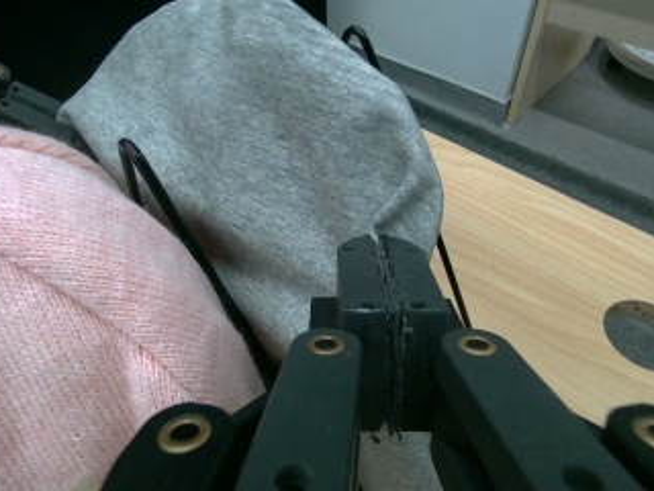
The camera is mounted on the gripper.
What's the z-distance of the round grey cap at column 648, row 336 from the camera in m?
Close to 0.267 metres.
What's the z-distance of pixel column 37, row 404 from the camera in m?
Close to 0.091 metres.
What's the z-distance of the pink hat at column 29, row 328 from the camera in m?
Close to 0.090 metres.
